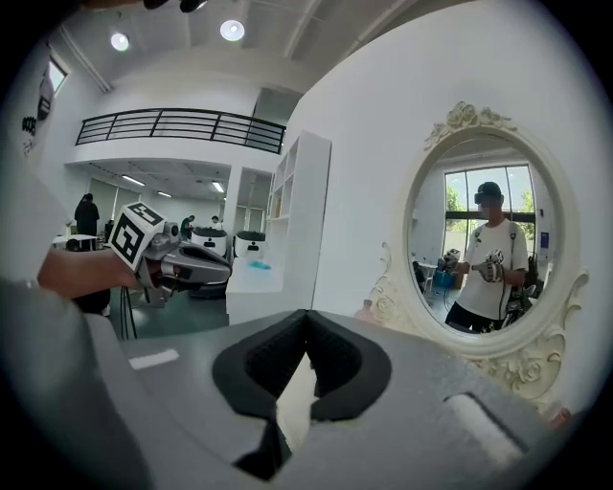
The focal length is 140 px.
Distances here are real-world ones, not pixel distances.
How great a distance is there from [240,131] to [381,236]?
12.684ft

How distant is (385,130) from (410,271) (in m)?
0.61

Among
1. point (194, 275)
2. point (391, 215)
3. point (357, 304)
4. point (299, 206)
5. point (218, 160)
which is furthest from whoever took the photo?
point (218, 160)

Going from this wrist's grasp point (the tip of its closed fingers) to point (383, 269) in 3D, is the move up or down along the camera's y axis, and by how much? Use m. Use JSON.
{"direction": "down", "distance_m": 0.057}

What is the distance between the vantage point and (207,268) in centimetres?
18.5

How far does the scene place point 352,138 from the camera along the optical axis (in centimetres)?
74.2

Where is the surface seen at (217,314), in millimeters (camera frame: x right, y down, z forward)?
(-1220, 1025, 1694)

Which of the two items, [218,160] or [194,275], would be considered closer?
[194,275]

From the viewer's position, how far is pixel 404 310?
0.40 m

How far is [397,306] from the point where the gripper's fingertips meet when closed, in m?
0.48

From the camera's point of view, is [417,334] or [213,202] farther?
[213,202]

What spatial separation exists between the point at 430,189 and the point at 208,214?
6089mm

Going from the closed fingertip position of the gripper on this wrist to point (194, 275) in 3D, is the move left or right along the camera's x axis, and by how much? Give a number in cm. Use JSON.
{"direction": "left", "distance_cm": 15.2}

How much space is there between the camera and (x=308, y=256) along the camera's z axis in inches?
39.58

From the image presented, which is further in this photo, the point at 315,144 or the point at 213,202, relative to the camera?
the point at 213,202

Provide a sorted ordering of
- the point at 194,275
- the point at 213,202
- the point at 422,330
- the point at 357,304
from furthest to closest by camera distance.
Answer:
1. the point at 213,202
2. the point at 357,304
3. the point at 422,330
4. the point at 194,275

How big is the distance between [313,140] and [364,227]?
764 mm

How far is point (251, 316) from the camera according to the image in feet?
2.90

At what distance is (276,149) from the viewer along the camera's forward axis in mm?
3196

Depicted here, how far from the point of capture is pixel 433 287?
0.36m

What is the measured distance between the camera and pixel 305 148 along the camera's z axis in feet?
3.02

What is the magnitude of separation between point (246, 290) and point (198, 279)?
80.1 cm

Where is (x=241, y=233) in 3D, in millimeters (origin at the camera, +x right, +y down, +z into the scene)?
(-1094, -111, 2342)

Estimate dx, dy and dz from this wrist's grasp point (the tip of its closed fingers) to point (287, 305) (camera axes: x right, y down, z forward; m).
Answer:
(-0.124, 0.415, 0.872)

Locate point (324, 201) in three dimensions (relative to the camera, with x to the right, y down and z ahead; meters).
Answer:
(0.130, -0.281, 1.014)

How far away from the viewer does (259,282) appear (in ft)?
3.50

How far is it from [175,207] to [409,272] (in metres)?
6.57
